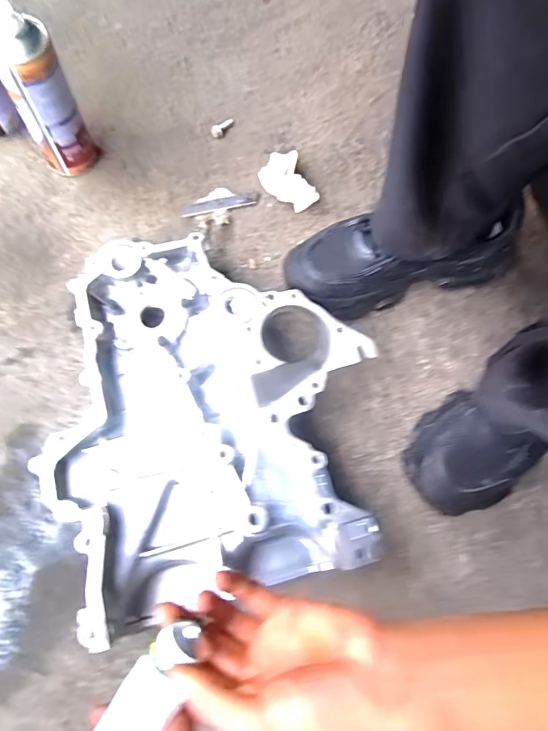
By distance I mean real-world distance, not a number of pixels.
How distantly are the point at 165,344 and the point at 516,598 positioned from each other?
475 millimetres

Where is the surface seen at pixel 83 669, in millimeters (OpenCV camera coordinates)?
(-196, 313, 437)

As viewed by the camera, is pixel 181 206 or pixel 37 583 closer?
pixel 37 583

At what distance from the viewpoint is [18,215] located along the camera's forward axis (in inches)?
22.79

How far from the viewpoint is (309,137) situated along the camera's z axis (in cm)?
64.4

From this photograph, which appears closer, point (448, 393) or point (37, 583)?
point (37, 583)

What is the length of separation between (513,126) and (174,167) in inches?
18.89

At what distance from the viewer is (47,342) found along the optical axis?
53.2 cm

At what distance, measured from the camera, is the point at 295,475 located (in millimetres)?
449

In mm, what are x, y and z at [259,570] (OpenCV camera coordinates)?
(-16, 220, 462)

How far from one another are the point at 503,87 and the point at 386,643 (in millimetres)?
287

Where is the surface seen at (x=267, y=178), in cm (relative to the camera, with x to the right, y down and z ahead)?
(-1.0, -24.1, 59.4)

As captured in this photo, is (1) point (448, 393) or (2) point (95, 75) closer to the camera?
(1) point (448, 393)

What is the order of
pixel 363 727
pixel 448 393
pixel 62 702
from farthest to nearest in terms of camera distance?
pixel 448 393
pixel 62 702
pixel 363 727

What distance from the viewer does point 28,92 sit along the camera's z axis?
479mm

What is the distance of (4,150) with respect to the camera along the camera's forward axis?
61.0 cm

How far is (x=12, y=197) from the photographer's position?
585 mm

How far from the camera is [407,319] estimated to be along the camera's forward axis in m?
0.576

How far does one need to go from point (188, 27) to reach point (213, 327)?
49.6 centimetres

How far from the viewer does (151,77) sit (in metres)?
0.654

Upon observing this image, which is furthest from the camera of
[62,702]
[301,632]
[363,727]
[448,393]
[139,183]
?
[139,183]

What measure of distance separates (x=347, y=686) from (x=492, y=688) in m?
0.076

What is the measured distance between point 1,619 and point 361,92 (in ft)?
2.664
